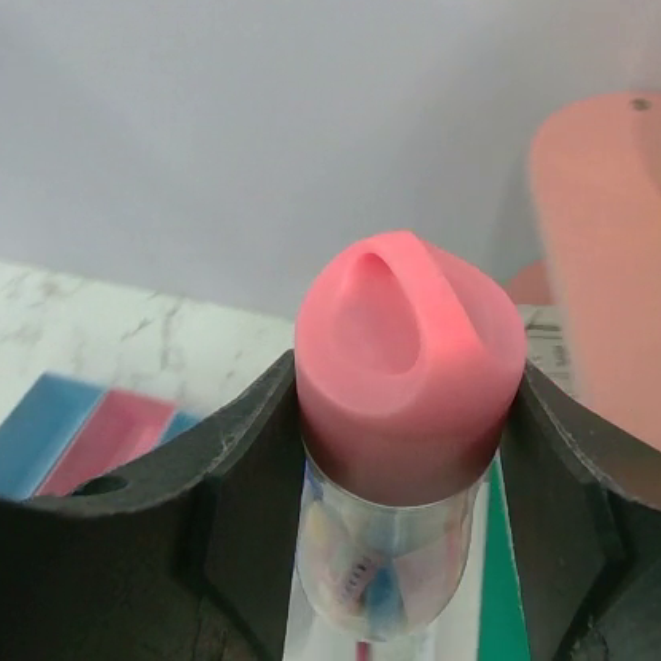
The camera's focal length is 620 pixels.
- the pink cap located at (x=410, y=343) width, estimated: 4 centimeters
